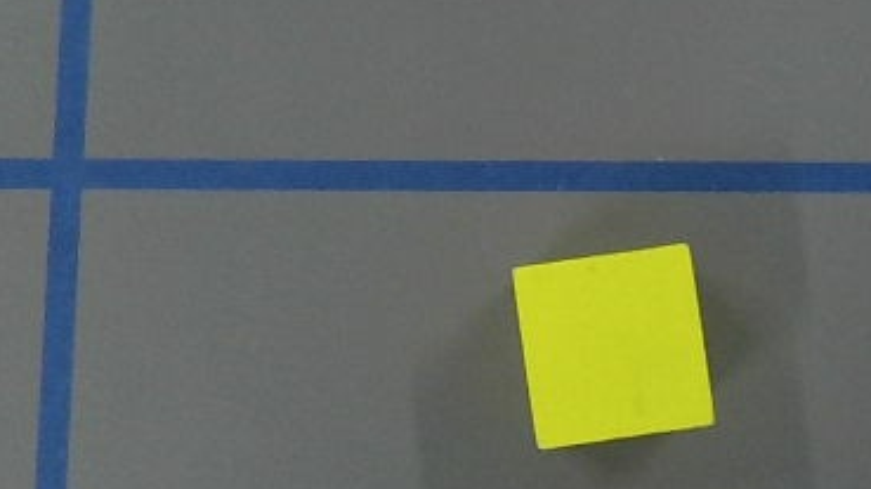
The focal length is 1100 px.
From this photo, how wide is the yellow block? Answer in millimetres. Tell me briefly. From the image, the width of the yellow block is estimated at 49 mm.
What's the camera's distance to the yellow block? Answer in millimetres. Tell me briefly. Seen from the camera, the yellow block lies at a depth of 306 mm.
